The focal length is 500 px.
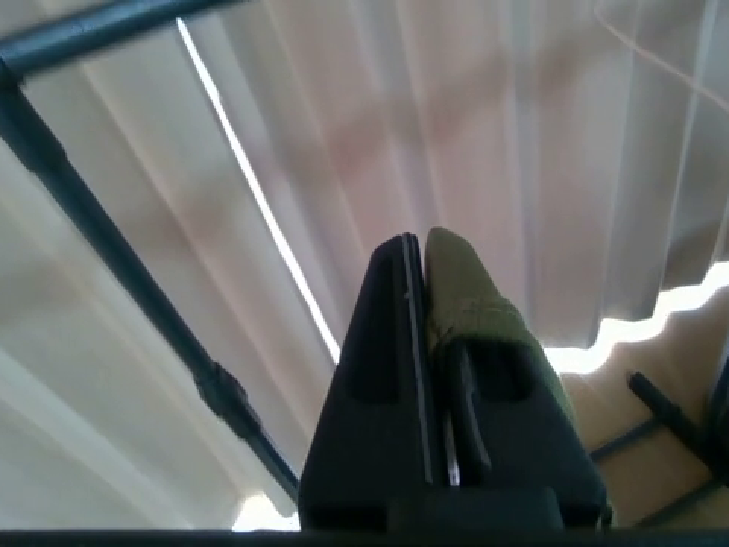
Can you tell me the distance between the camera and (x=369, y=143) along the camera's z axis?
649mm

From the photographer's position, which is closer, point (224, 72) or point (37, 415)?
point (224, 72)

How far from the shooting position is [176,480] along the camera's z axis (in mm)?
946

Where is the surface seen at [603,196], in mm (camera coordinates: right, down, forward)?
(431, -139, 872)

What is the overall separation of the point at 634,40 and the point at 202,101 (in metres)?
0.614

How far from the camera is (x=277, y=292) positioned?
0.719 metres

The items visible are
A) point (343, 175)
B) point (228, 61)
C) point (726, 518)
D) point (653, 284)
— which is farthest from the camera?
point (653, 284)

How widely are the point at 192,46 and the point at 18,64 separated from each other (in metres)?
0.296

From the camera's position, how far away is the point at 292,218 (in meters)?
0.652

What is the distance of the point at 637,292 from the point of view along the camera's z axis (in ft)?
3.611

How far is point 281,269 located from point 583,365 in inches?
33.31

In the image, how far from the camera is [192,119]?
1.775 feet

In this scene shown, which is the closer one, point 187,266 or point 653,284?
point 187,266

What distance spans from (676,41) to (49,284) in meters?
0.964

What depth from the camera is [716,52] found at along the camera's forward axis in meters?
0.780

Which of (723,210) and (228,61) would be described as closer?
(228,61)

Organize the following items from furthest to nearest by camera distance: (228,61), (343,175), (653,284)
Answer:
1. (653,284)
2. (343,175)
3. (228,61)

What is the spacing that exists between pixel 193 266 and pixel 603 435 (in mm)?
935

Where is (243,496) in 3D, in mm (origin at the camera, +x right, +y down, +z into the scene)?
(-260, 478, 1067)

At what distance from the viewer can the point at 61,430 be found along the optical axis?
2.584ft

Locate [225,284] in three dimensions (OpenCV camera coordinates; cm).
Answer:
(-20.1, 1.5, 72.1)

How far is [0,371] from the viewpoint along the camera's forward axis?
685 mm

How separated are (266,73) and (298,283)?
28.8cm
